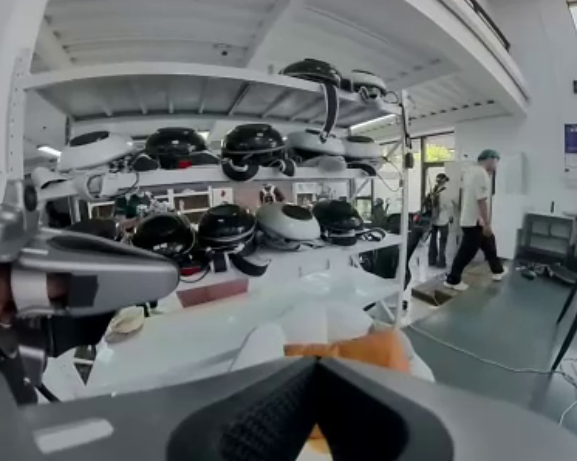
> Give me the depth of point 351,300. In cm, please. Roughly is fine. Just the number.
137
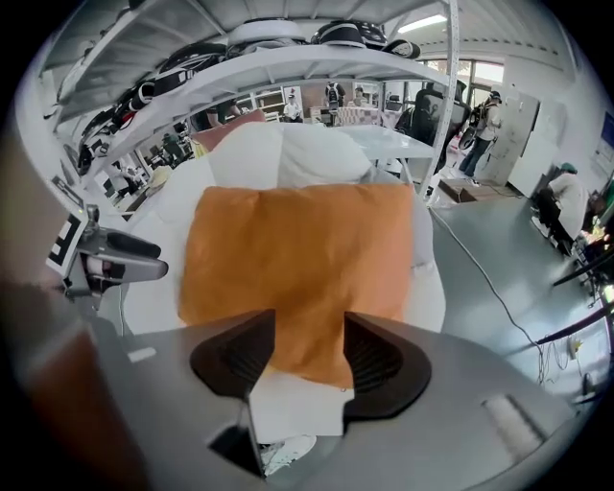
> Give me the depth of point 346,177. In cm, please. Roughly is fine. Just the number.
33
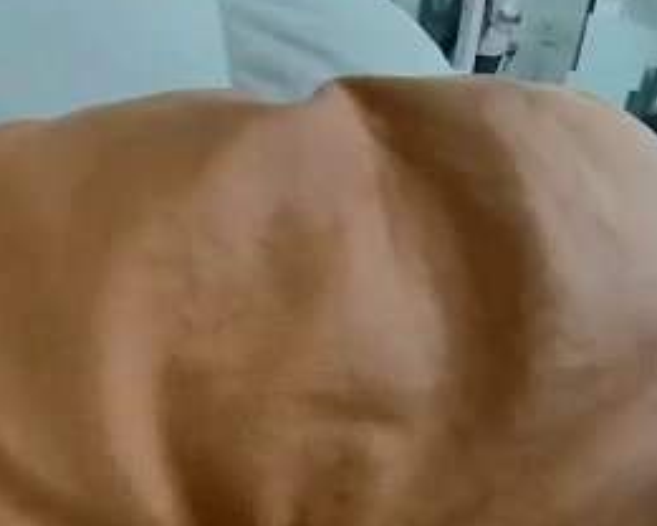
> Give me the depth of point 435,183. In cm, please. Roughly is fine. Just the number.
12
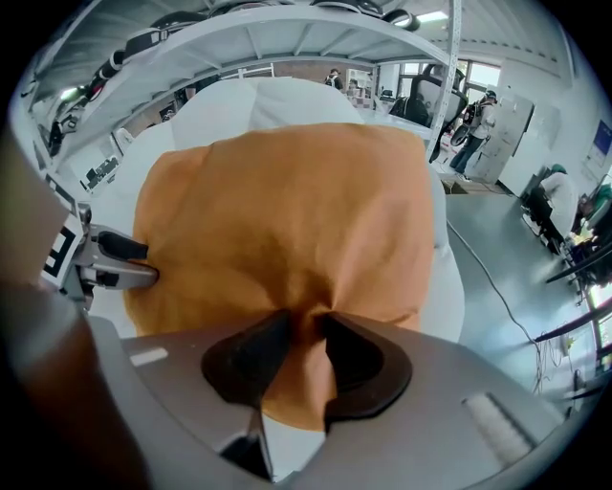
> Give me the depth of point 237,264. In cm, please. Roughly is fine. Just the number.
10
